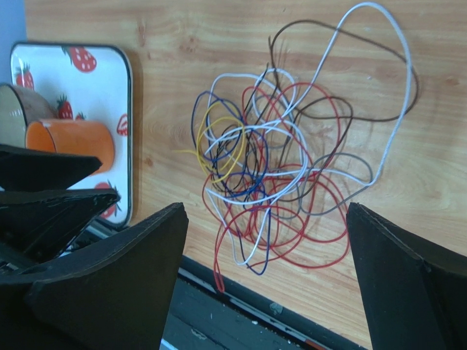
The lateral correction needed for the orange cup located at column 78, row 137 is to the left.
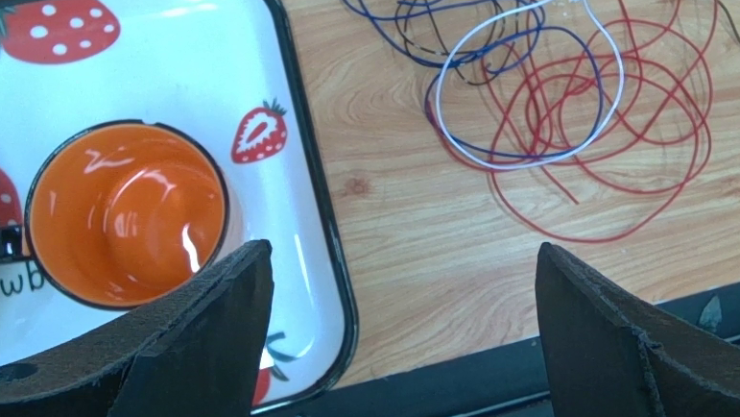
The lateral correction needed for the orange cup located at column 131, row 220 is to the left.
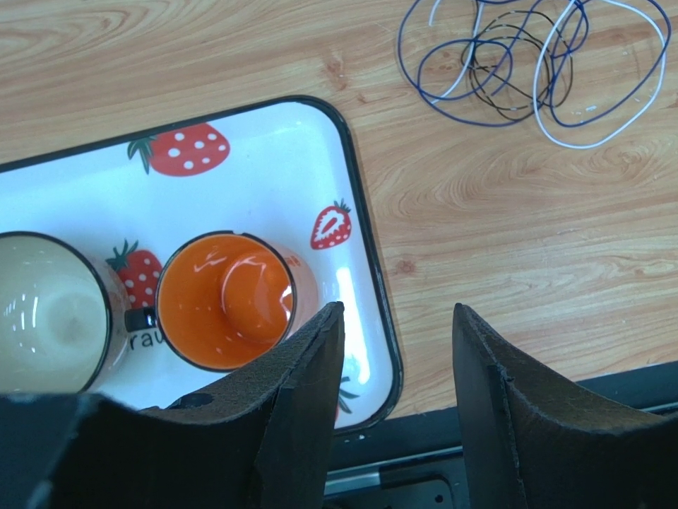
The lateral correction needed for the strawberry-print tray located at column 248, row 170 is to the left.
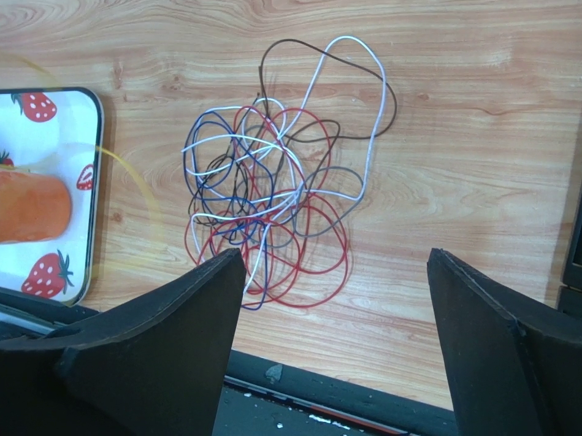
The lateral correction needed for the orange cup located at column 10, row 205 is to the left.
